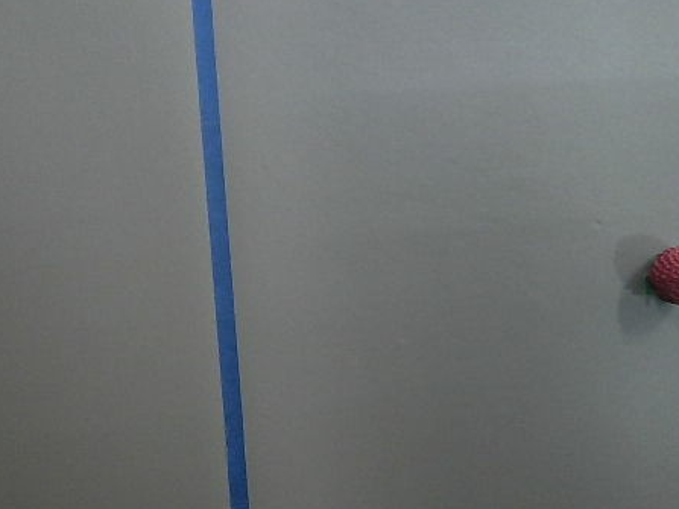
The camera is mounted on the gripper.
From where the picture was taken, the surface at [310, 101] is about 0.362 m away.
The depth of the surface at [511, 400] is 0.387 m.
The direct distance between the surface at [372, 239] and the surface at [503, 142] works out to 0.087 m.
